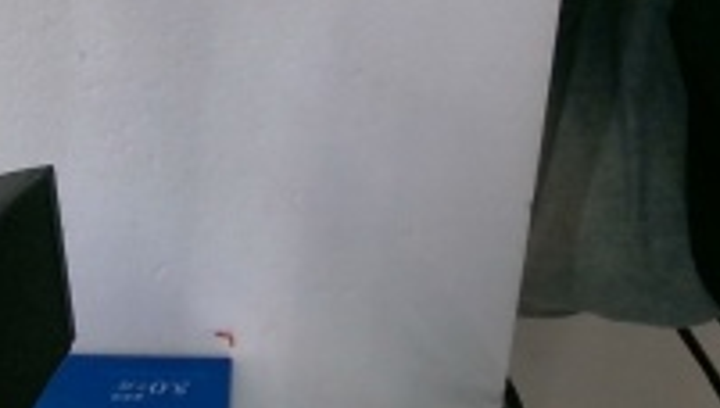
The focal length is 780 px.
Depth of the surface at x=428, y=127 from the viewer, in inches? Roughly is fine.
It's 14 in away.

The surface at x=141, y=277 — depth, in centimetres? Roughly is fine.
Estimated at 37 cm.

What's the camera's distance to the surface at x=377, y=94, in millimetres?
It's 354 mm away.

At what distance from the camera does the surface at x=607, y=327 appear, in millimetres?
1168 mm, roughly.

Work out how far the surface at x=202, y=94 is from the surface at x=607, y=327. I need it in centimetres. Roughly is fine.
Approximately 96 cm.

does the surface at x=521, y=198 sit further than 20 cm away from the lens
Yes.

